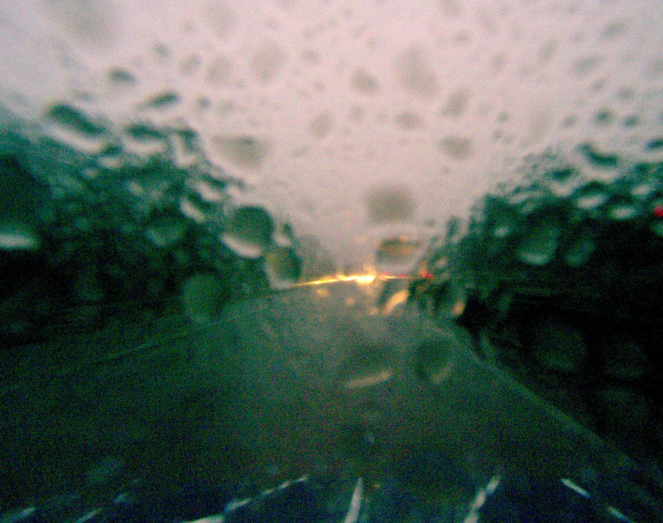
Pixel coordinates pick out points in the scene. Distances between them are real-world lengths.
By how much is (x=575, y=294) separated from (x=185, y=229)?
5280 centimetres

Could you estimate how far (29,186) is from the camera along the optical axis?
47628 millimetres

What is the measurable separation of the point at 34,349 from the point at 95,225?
147 feet

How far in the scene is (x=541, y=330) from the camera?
30.5 feet

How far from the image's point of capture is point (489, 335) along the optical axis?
9477 mm

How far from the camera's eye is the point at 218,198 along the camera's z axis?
180 ft

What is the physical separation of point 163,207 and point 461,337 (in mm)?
51003

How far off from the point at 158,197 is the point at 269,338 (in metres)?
47.6

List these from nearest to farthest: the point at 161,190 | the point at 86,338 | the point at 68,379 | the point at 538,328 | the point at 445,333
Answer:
the point at 68,379 → the point at 538,328 → the point at 445,333 → the point at 86,338 → the point at 161,190

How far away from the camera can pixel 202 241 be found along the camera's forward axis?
1895 inches

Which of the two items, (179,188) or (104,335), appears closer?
(104,335)

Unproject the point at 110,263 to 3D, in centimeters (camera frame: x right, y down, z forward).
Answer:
(-2726, 39, 5210)

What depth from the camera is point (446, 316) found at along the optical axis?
1383cm

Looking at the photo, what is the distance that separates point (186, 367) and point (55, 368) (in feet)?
9.76

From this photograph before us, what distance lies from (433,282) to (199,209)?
123 ft

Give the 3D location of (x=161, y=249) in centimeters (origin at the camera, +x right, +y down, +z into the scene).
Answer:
(-1856, -121, 4556)

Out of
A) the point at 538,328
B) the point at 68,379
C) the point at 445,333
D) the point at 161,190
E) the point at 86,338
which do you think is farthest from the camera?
the point at 161,190

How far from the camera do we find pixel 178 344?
35.2ft

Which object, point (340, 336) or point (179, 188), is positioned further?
point (179, 188)

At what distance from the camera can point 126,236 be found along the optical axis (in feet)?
174

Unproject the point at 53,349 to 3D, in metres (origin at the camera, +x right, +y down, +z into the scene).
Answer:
(-7.32, 2.35, 11.08)

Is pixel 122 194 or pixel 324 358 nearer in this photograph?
pixel 324 358

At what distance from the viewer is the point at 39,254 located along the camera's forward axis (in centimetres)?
4528
